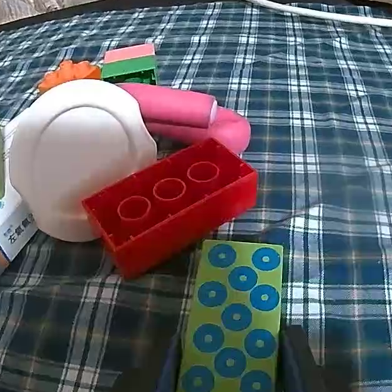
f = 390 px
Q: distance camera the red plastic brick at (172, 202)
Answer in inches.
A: That's 5.7 inches.
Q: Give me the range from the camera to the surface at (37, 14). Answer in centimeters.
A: Estimated at 43.9 centimeters.
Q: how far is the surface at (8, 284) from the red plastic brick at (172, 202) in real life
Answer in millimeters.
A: Close to 81 millimeters.
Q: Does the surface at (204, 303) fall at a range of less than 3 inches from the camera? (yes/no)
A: No
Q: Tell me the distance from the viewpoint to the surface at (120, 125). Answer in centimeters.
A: Estimated at 15.7 centimeters.
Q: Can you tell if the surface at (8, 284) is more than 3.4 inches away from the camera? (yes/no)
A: Yes
